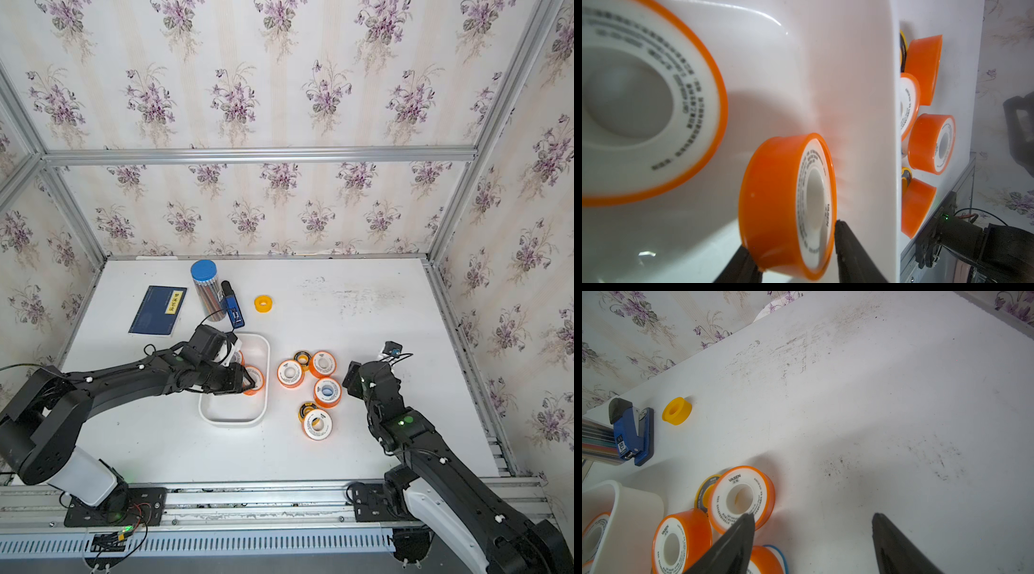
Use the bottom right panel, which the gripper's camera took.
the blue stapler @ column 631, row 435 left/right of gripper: left
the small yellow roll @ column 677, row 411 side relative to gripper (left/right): left
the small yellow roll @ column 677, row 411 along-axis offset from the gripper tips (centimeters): 24.4
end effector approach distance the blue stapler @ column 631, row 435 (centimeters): 20.9
